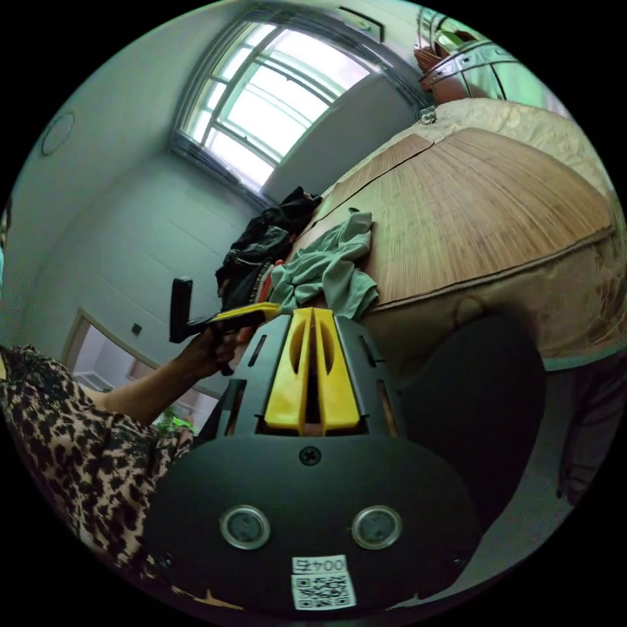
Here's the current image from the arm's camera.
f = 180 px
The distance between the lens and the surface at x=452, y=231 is 21 centimetres.
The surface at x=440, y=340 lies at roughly 20 centimetres from the camera.
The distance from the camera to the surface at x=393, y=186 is 47 centimetres.
